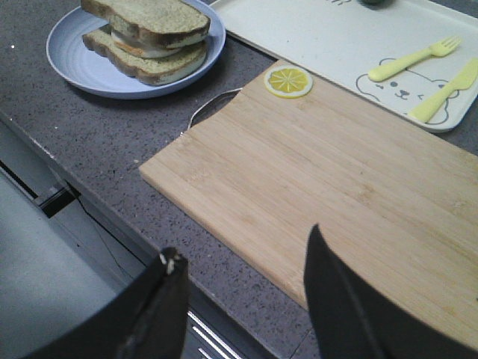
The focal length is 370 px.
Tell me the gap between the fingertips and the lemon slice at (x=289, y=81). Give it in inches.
14.0 in
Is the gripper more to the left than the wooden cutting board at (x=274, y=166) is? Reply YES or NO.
YES
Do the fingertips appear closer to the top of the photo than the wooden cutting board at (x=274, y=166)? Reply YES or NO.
NO
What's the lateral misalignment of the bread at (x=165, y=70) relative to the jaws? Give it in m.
0.092 m to the left
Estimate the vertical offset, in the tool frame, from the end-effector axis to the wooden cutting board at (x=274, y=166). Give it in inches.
2.1 in down
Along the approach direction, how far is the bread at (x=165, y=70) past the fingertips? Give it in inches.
14.2 in
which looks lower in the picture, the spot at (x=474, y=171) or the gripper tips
the gripper tips
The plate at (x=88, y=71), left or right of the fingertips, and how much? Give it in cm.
19.6 cm to the left
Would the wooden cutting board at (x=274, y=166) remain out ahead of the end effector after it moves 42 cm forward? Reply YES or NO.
NO
